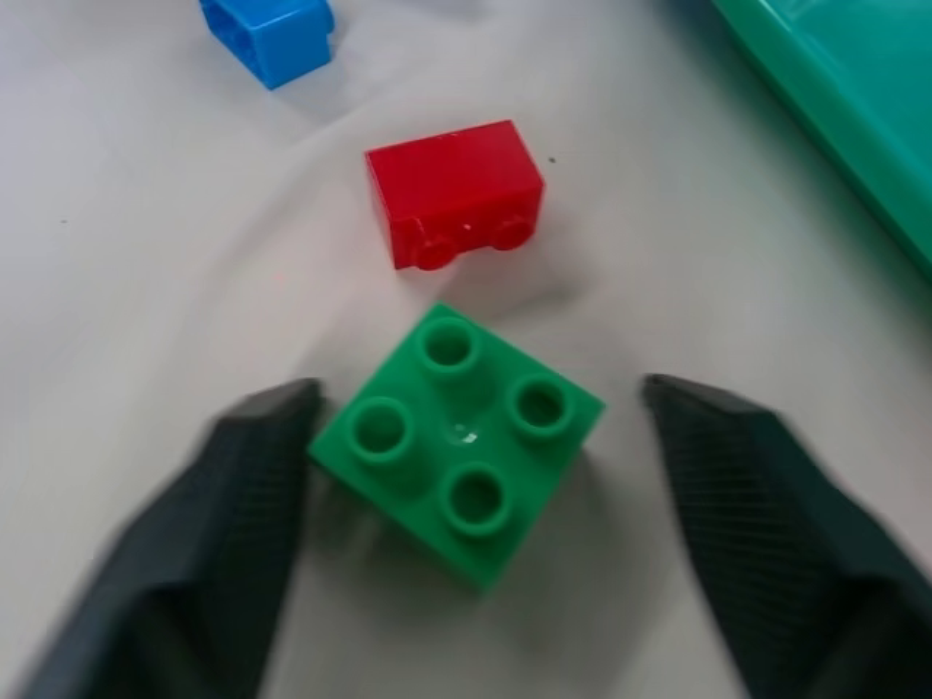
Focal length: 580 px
Would the square green studded plastic brick located at (x=459, y=460) make it through a 0.02m-wide passage? Answer yes or no.
No.

The square green studded plastic brick located at (x=459, y=460) — depth? Tell me briefly.
The depth is 0.084m.

